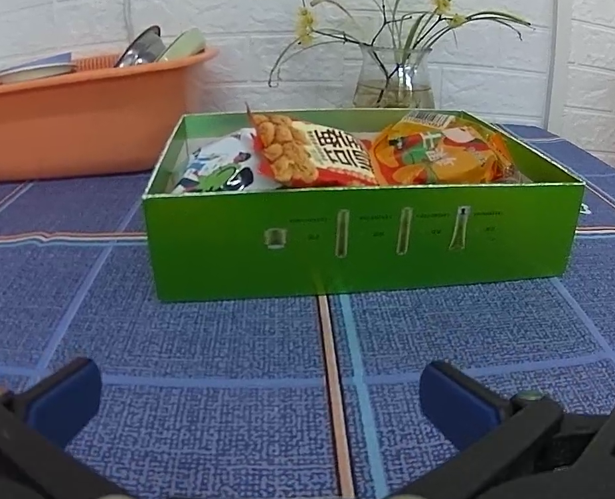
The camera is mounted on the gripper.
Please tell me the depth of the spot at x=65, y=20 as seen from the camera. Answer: ~63.3 cm.
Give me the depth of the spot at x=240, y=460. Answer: ~19.2 cm.
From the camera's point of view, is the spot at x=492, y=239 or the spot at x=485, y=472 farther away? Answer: The spot at x=492, y=239.
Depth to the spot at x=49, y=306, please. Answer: ~28.5 cm.
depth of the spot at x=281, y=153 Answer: ~28.1 cm.
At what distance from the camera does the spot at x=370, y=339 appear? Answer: ~26.6 cm.
